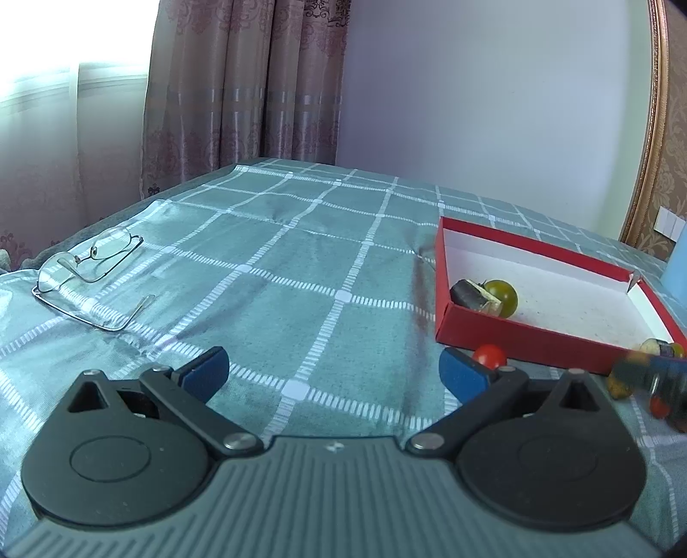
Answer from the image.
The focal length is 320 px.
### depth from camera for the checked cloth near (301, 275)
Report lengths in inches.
Roughly 11 in

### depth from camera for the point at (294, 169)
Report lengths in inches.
Roughly 25 in

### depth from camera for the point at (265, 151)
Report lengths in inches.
Roughly 39 in

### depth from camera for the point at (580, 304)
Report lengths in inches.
Roughly 11 in

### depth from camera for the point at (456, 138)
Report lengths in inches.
Roughly 42 in

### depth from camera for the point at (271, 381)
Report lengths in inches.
Roughly 7 in

